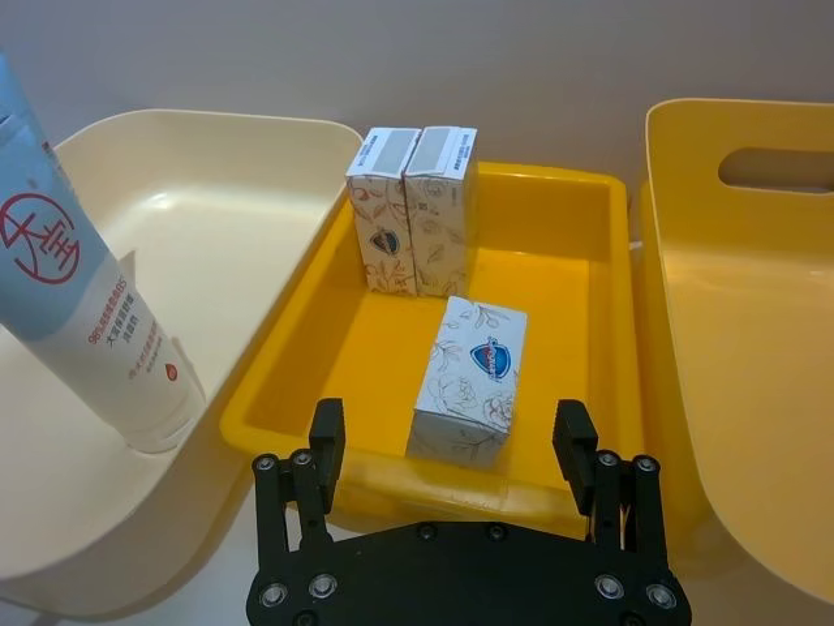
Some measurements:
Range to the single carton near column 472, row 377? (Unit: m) 0.19 metres
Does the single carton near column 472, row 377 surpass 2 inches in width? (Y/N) N
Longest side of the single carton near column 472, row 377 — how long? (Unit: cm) 7 centimetres
